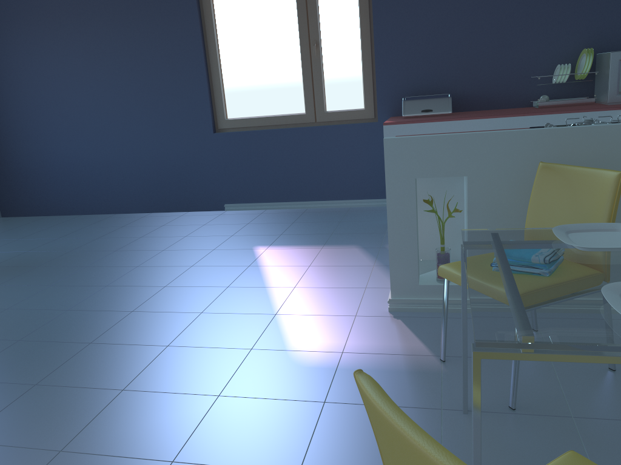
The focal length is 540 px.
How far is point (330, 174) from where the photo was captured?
4.67 m

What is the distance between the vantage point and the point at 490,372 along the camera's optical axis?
193cm

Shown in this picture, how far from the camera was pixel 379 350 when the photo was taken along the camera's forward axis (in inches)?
84.8

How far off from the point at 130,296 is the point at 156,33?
2715 mm

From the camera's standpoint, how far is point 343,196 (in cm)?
470

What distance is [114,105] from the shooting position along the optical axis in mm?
4962

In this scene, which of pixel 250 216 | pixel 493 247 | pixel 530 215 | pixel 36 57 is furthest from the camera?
pixel 36 57

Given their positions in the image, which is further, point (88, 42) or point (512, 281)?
point (88, 42)

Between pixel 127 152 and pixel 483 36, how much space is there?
3.28 meters

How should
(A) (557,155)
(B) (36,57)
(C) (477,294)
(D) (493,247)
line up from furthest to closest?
1. (B) (36,57)
2. (A) (557,155)
3. (D) (493,247)
4. (C) (477,294)

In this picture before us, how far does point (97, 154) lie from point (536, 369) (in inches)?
176

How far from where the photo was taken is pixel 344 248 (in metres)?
3.53

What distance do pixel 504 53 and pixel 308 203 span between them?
78.0 inches

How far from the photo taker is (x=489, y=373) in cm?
192

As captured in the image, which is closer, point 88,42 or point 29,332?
point 29,332

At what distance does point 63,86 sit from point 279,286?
341 centimetres

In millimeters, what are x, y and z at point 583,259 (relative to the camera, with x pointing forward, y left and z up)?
(1278, -648, -64)

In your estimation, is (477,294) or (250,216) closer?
(477,294)

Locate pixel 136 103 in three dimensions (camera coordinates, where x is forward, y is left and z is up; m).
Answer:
(4.91, 1.59, 1.18)

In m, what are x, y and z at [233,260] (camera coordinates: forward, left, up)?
(3.48, 0.50, -0.18)

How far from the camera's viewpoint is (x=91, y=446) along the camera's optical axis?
170 centimetres

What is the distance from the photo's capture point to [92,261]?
3.74 meters

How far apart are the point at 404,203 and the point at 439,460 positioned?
1.92m
